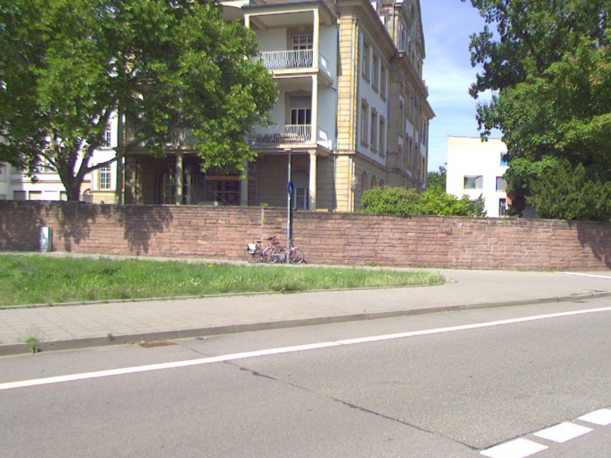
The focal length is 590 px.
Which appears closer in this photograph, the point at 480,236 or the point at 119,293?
the point at 119,293

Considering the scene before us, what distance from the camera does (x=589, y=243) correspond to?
27.2 metres

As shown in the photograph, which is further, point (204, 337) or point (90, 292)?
point (90, 292)

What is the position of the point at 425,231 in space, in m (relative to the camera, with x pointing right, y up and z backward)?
(5.17, -0.12, -25.15)

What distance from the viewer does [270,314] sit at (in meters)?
10.7

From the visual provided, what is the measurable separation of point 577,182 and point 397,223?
8688mm

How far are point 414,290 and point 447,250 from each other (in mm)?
10457

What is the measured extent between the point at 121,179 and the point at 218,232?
1613 centimetres

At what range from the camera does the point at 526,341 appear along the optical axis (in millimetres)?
8869

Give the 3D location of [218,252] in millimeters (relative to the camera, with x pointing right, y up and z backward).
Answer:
(-3749, -955, -25977)

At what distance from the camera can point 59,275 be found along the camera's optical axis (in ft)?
51.0

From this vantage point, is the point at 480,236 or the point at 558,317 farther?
the point at 480,236

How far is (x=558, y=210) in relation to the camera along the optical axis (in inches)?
1045

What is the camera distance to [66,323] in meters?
9.30

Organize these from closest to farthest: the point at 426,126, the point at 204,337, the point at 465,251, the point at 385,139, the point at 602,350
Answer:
the point at 602,350 < the point at 204,337 < the point at 465,251 < the point at 385,139 < the point at 426,126

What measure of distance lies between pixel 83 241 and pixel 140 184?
14.5 meters

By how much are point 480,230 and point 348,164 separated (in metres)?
13.4

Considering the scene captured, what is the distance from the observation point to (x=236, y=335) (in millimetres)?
9395

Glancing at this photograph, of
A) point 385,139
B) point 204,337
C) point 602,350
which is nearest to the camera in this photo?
point 602,350

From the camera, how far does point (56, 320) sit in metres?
9.45

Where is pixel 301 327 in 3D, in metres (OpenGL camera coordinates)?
(-0.05, -1.63, -10.15)

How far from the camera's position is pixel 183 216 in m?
26.5

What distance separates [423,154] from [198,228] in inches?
1849
